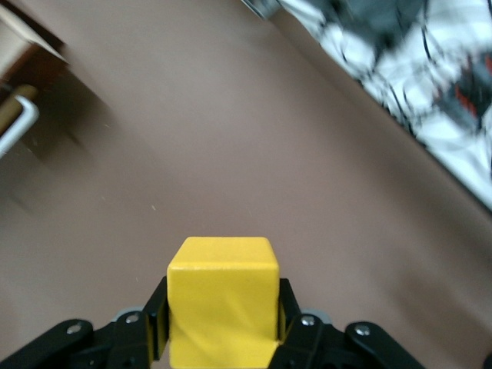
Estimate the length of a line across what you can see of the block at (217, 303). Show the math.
Real span ≈ 4.9 cm
Endpoints: (169, 303), (277, 303)
Span in the image = 277 - 169 = 108 px
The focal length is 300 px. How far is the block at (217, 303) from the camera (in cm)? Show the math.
Distance = focal length × real span / span in the image = 300 × 4.9 / 108 = 13.6 cm
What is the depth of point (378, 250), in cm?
57.7
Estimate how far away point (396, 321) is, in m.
0.576
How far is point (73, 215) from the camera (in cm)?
59.0
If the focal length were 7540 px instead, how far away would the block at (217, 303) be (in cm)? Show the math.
Distance = focal length × real span / span in the image = 7540 × 4.9 / 108 = 342.1 cm
